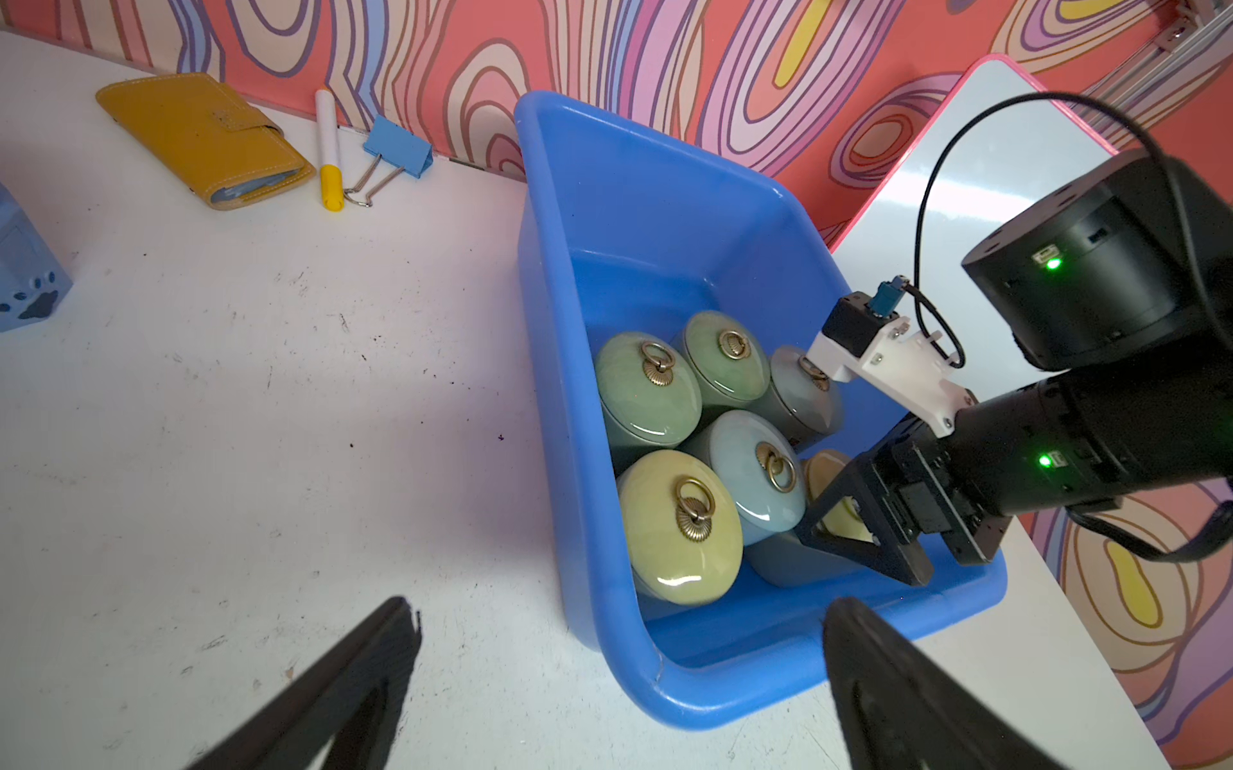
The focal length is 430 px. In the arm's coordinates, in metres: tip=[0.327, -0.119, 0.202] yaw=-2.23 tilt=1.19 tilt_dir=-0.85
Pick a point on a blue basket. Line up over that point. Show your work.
Blue basket: pixel (699, 693)
Where the gripper would land: (465, 693)
Error right in the image ≈ 0.065 m
Error up in the image ≈ -0.007 m
Image right, in the arm's axes = (cos(yaw), sin(yaw)) = (cos(-2.23), sin(-2.23)) = (-0.612, -0.790)
Image up, in the arm's axes = (-sin(yaw), cos(yaw)) = (0.790, -0.612)
Move = error right × image right + error up × image up = 0.065 × (-0.612, -0.790) + (-0.007) × (0.790, -0.612) = (-0.045, -0.047) m
Goal = tip + move = (0.327, -0.119) + (-0.045, -0.047) = (0.282, -0.166) m
Length of the move = √((-0.045)² + (-0.047)²) = 0.065 m
Lined up to begin with (within 0.02 m)? 0.065 ≥ 0.02, so no
